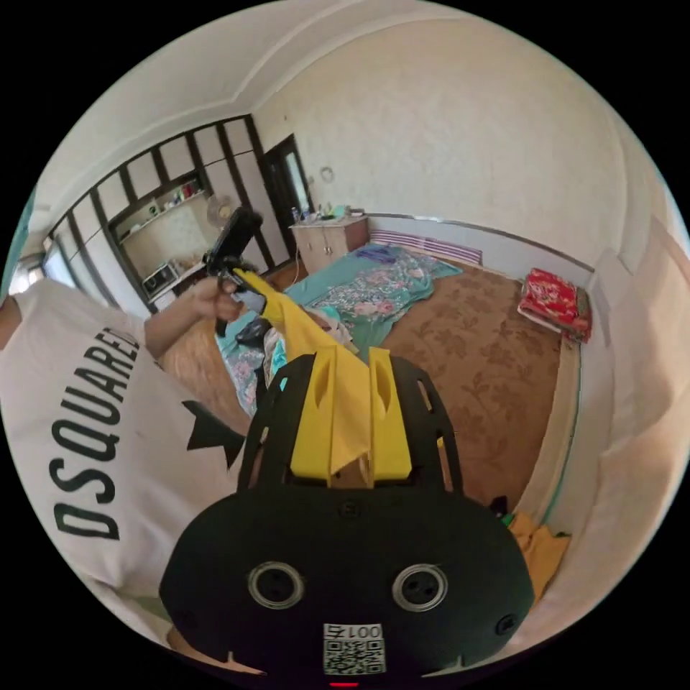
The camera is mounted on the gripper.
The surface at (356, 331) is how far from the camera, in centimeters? The camera sees the surface at (356, 331) at a depth of 130.5 cm.
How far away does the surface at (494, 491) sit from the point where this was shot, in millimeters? The distance between the lens and the surface at (494, 491) is 575 mm.
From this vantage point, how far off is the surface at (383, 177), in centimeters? Seen from the camera, the surface at (383, 177) lies at a depth of 176.9 cm.
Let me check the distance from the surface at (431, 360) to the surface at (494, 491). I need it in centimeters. The distance separating the surface at (431, 360) and the surface at (494, 491) is roughly 72.2 cm.
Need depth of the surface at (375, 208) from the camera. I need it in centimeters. The distance from the camera to the surface at (375, 208) is 215.3 cm.
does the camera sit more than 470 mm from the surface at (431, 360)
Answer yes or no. yes
